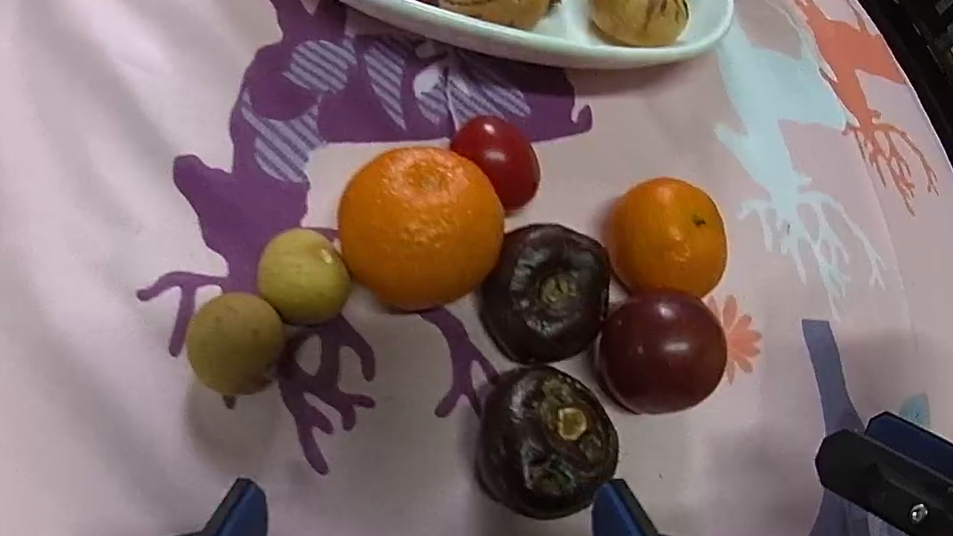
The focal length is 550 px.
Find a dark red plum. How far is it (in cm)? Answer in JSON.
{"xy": [660, 351], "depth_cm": 14.4}
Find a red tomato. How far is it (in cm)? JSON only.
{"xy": [497, 159], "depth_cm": 16.2}
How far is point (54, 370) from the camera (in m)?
0.141
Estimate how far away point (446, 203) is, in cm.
13.9
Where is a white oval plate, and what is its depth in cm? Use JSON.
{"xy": [711, 36], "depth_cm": 19.0}
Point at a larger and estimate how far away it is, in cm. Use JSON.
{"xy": [420, 227], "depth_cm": 13.7}
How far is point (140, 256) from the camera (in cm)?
15.6
